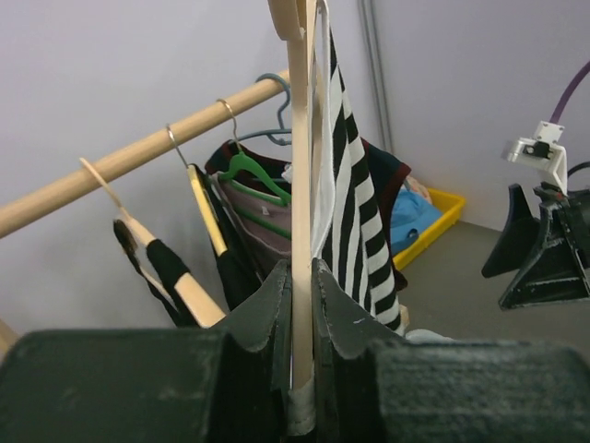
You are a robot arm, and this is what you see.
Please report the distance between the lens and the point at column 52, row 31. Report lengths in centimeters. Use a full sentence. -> The estimated depth of the point at column 52, row 31 from the camera is 52.9 centimeters.
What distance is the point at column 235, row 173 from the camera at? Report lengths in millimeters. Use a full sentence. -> Seen from the camera, the point at column 235, row 173 lies at a depth of 563 millimeters.
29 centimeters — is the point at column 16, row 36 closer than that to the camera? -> no
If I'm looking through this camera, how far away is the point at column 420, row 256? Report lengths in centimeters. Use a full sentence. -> The point at column 420, row 256 has a depth from the camera of 95.8 centimeters.
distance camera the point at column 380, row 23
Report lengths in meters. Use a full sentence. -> Looking through the camera, the point at column 380, row 23 is about 0.919 meters away.
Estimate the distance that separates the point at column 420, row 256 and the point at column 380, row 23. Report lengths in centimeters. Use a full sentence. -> A straight line from the point at column 420, row 256 to the point at column 380, row 23 would be 61.3 centimeters long.
